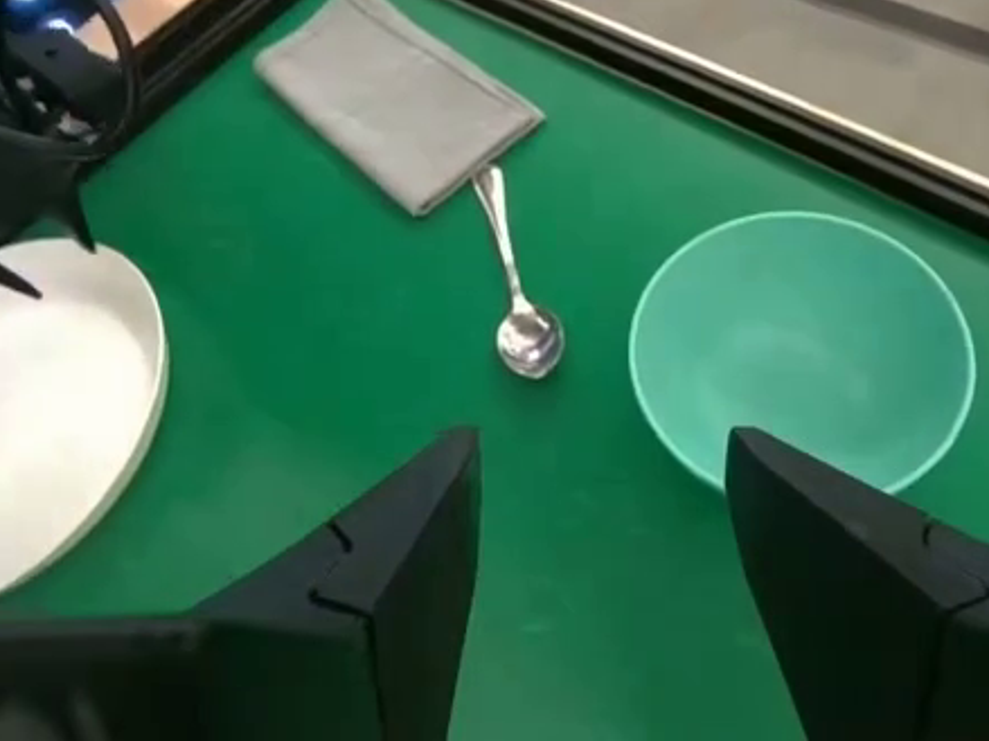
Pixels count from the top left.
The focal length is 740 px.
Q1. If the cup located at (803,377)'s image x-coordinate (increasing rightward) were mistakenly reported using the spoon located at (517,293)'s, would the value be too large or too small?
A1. too small

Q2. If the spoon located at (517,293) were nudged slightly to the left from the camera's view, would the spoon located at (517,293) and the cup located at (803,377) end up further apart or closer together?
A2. further apart

